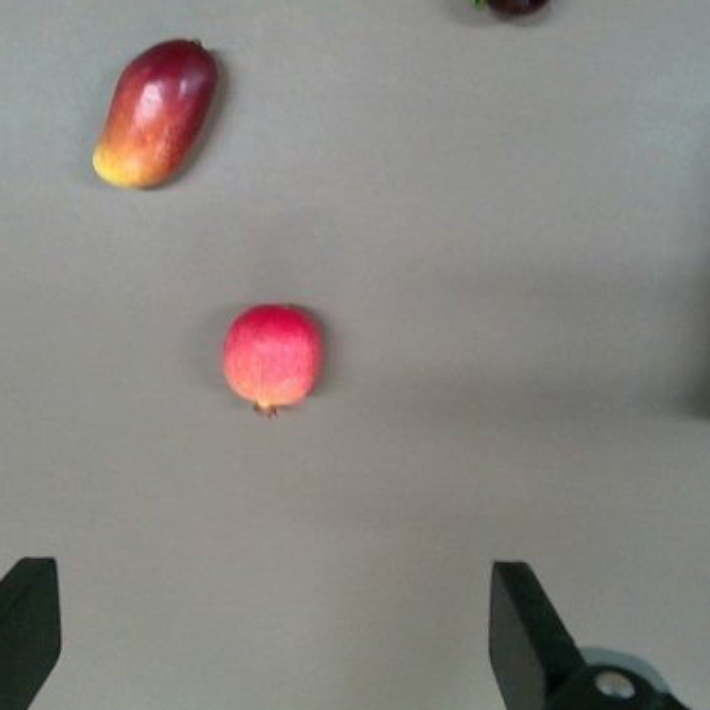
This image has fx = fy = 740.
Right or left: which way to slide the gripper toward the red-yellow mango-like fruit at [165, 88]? left
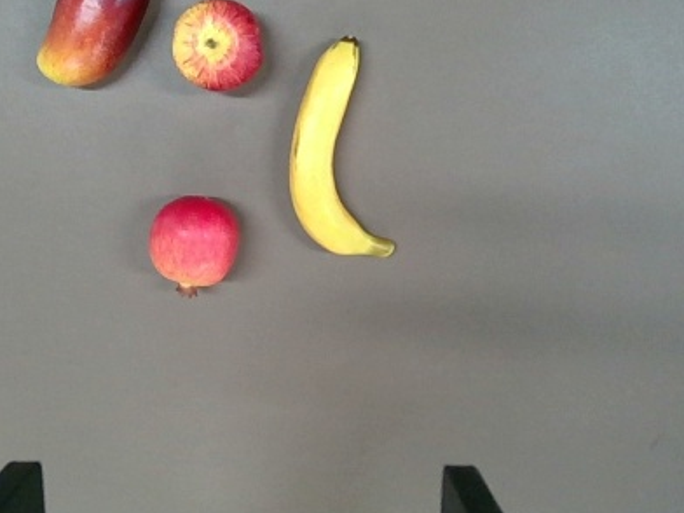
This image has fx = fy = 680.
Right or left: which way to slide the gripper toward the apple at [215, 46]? left
